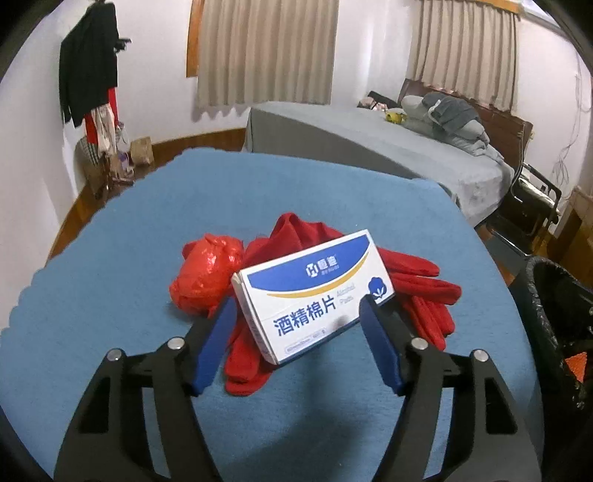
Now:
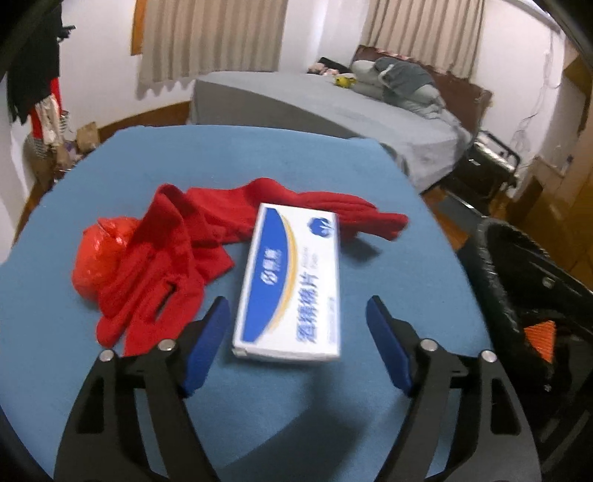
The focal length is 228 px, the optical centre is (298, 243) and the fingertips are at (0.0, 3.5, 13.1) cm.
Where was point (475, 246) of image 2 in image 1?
[525, 282]
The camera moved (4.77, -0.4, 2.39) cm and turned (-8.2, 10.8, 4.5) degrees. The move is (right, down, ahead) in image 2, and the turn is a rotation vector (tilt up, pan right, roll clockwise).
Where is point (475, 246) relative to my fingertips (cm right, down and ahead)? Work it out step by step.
In image 1: (525, 282)
Lens distortion: too large to triangulate
Estimated depth ≈ 21.7 cm
Right of the camera ≈ 21.6 cm
Down from the camera ≈ 0.3 cm
From the fingertips = (right, down, depth) − fingertips = (21.6, 0.3, 21.7) − (0.0, 3.5, 13.1) = (21.6, -3.2, 8.6) cm
If I closed now, would that point be between the fingertips? no
